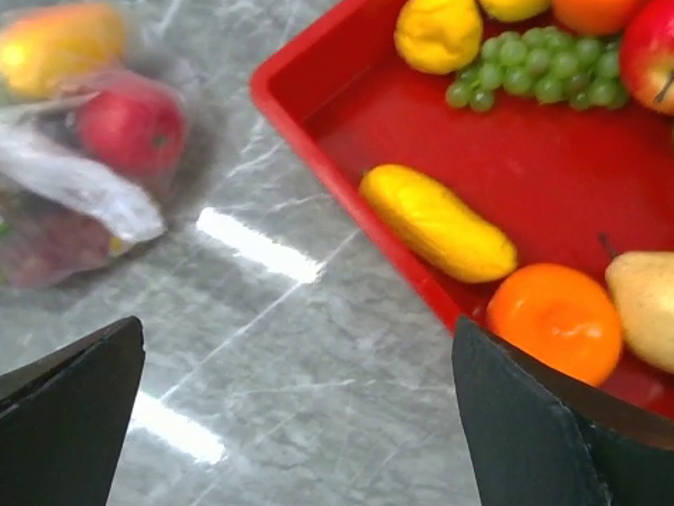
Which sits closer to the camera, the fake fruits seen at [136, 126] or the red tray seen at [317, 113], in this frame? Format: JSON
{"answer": "fake fruits"}
